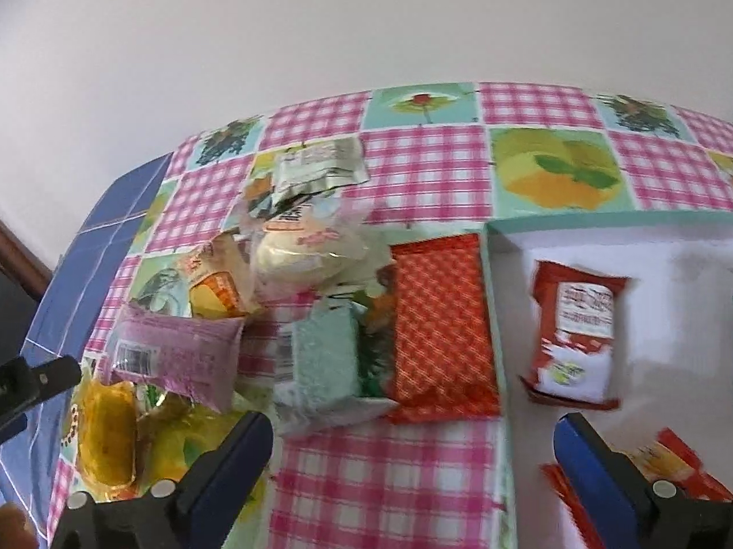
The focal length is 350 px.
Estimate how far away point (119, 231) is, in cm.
36.2
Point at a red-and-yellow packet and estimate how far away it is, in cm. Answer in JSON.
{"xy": [674, 464], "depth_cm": 10.3}
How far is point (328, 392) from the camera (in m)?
0.17
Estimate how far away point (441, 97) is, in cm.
31.8
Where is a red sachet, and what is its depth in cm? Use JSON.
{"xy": [576, 332], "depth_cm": 16.3}
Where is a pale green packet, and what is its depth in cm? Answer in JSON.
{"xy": [322, 360], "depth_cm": 18.2}
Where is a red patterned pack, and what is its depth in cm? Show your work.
Pixel: (440, 332)
Edge pixels: (395, 332), (489, 324)
Size in pixels = sqrt((489 - 395)**2 + (332 - 324)**2) = 94 px
Actual size ~ 5.3 cm
Depth = focal length * actual size / size in pixels = 350 * 5.3 / 94 = 19.7 cm
